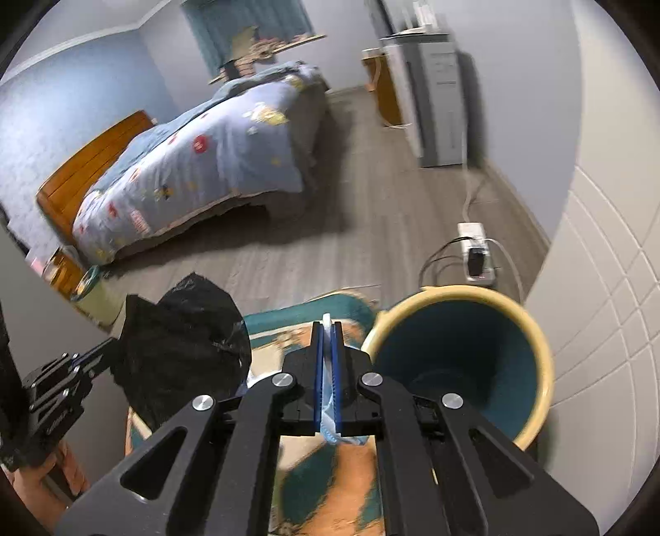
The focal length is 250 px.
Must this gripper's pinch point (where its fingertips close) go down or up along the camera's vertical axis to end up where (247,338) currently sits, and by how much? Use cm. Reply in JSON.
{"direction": "down", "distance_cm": 2.5}

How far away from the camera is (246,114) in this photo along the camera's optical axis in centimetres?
72.5

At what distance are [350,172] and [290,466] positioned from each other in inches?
46.16

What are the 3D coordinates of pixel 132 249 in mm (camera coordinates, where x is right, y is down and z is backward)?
(-1250, -132, -1278)

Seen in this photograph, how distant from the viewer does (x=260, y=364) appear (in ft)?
1.22

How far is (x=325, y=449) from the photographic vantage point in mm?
257

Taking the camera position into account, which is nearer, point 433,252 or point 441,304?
point 441,304

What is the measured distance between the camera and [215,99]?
830 millimetres

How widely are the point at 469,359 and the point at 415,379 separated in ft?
0.39

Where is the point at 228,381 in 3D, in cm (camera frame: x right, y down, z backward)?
(-8.4, 9.6, -19.2)

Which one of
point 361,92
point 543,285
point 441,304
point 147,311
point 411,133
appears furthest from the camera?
point 361,92

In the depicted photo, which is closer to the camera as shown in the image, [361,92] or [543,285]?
[543,285]

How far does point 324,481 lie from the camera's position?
9.02 inches

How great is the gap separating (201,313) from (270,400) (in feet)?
0.53

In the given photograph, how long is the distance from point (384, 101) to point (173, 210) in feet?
4.49

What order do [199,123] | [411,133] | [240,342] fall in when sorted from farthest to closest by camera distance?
[411,133] > [199,123] > [240,342]

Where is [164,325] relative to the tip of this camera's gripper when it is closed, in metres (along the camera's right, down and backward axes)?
(-0.136, 0.010, -0.047)

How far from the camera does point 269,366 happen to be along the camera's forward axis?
364 millimetres

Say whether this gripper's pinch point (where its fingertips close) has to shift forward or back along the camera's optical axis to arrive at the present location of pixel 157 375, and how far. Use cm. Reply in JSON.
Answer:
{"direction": "forward", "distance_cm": 3.4}

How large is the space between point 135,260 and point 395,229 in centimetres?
164.6

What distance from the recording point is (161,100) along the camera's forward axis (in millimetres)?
2436

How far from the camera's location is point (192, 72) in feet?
7.67

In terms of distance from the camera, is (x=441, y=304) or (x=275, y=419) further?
(x=441, y=304)

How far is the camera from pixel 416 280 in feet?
2.18

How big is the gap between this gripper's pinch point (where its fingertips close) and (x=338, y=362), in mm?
37

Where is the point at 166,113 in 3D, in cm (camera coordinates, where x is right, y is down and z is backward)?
(-232.0, -226.0, -258.5)

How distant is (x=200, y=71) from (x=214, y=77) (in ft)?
0.84
